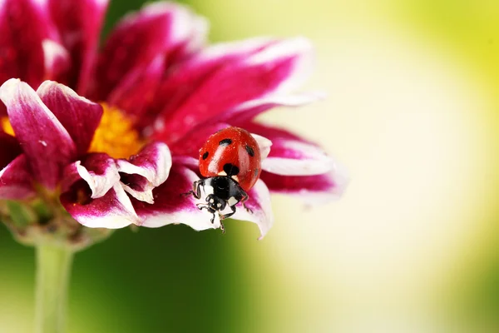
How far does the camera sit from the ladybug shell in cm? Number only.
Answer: 10.1
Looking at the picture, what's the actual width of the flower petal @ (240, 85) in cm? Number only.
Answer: 0.4
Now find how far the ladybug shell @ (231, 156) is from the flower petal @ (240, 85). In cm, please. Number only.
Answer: 1.9
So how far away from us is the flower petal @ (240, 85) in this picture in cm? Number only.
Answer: 11.8
